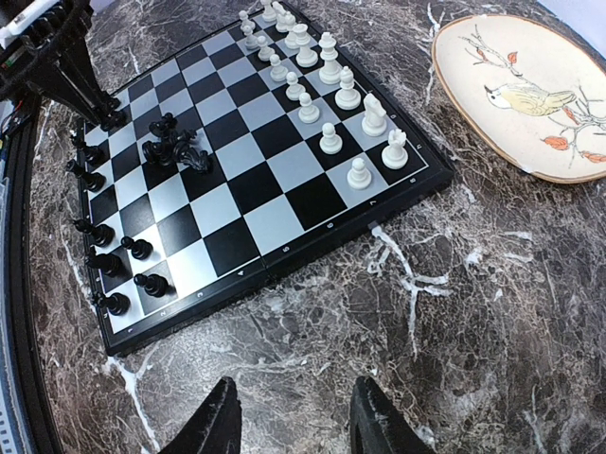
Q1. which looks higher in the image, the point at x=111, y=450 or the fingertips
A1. the fingertips

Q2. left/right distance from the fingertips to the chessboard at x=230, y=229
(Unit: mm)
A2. left 44 millimetres

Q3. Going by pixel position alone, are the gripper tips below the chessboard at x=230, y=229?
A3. yes

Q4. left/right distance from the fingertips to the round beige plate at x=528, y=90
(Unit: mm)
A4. right 207 millimetres

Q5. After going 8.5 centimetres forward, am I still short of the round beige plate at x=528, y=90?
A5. yes

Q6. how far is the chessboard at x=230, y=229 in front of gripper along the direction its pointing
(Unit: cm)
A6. 13.4 centimetres

